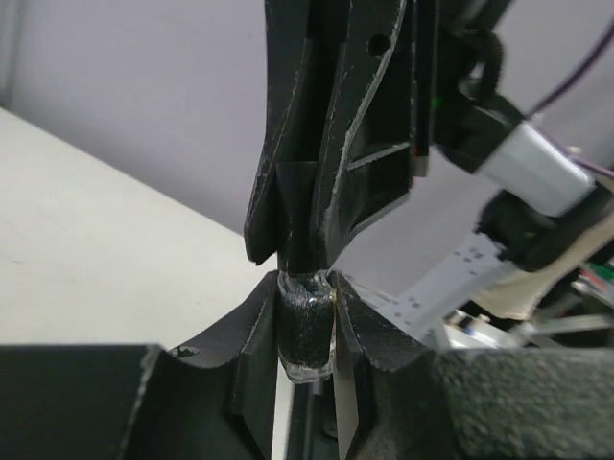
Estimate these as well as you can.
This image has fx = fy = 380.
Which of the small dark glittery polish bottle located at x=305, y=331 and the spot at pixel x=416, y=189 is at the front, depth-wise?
The small dark glittery polish bottle located at x=305, y=331.
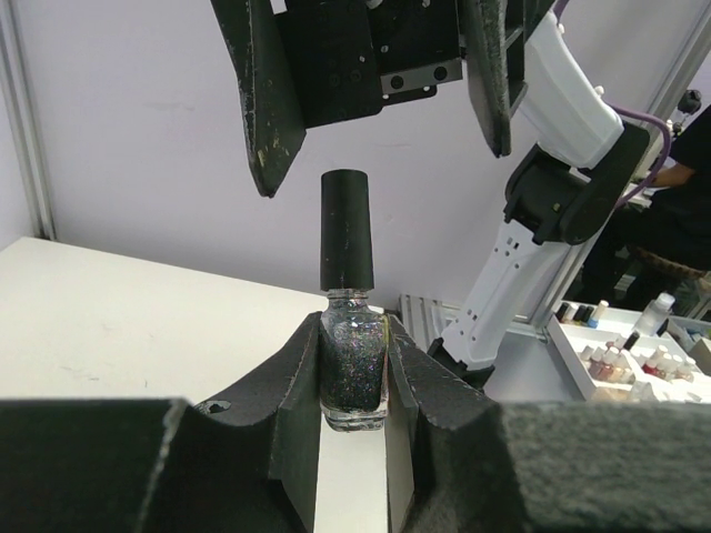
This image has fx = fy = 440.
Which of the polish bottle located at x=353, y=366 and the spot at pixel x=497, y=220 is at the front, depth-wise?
The polish bottle located at x=353, y=366.
